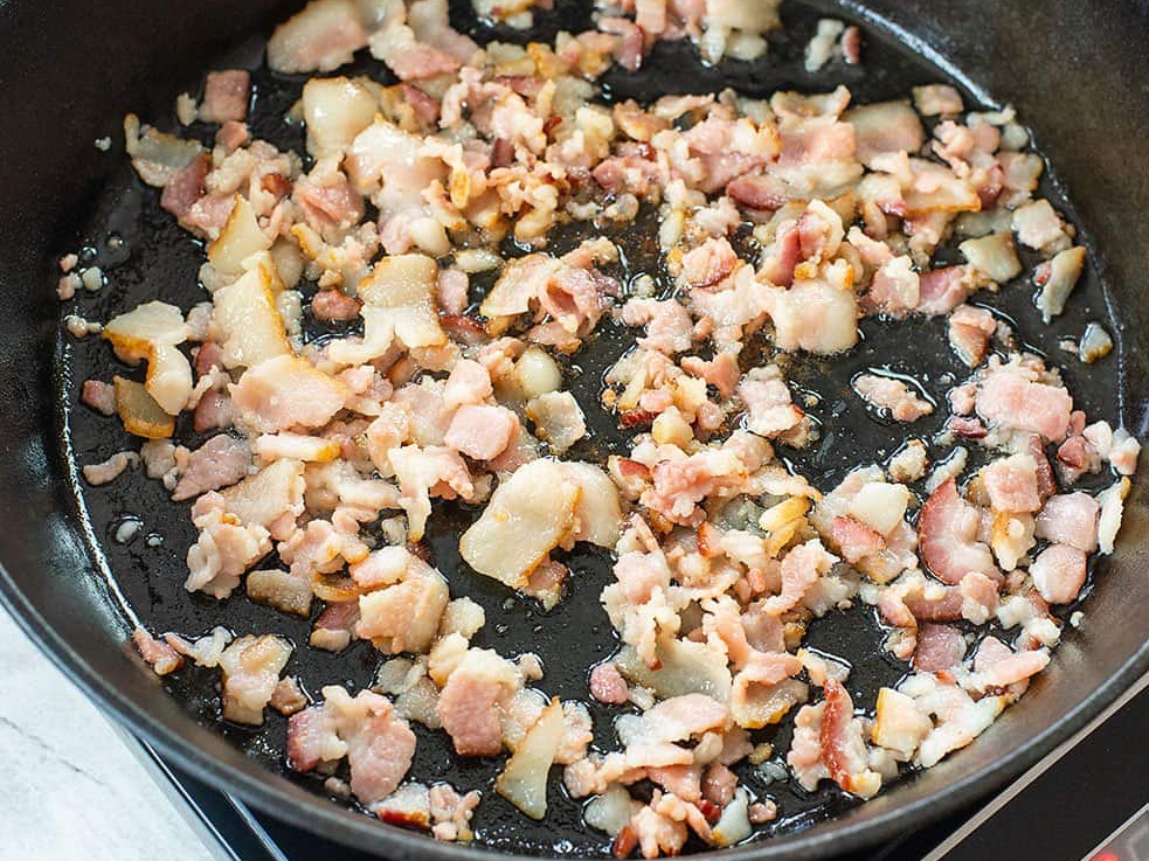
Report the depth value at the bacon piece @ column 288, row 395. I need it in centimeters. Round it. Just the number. 53
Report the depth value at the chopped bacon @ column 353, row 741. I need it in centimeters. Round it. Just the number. 49
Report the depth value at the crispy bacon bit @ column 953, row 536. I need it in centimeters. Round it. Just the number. 52
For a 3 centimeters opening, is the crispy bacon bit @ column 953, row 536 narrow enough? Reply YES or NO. YES
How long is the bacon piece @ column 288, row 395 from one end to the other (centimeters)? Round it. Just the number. 3
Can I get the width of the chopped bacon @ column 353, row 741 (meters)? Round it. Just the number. 0.02
